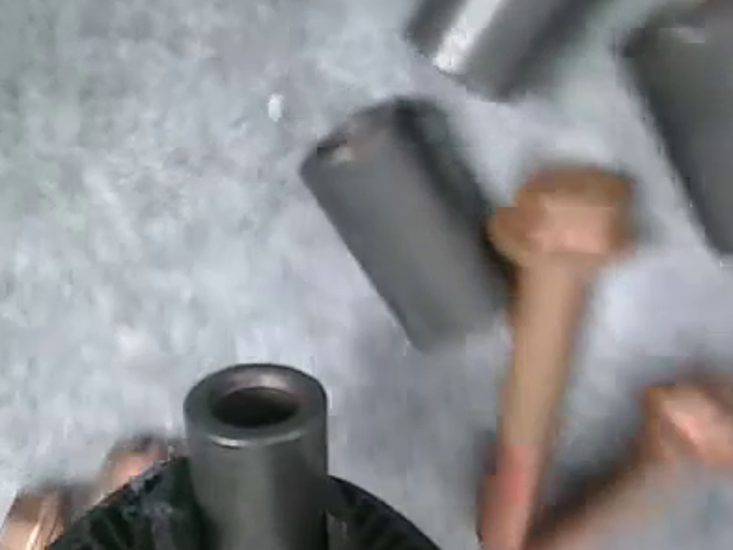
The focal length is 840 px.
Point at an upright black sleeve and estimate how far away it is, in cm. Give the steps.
Location: (256, 450)
Endpoints: (196, 500), (325, 500)
Size in the image = 325 - 196 = 129 px
Real size ≈ 1.8 cm
Depth = focal length * real size / size in the image = 840 * 1.8 / 129 = 11.7 cm
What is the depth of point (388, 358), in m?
0.145
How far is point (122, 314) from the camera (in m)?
0.146
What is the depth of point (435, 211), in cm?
11.8
